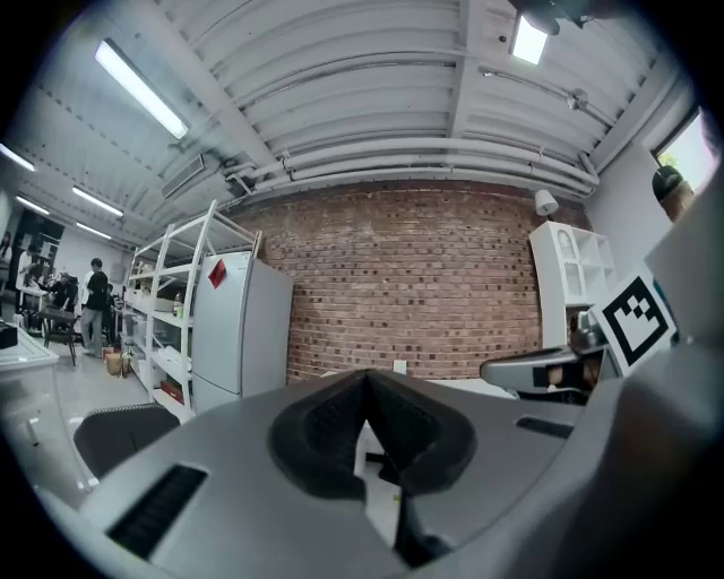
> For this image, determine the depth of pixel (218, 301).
About 0.87 metres.
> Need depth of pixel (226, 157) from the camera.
About 1.39 metres.
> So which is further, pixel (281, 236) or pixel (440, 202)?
Pixel (281, 236).
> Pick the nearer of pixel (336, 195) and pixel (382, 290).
Pixel (382, 290).
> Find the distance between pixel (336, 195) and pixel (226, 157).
About 1.48 metres.
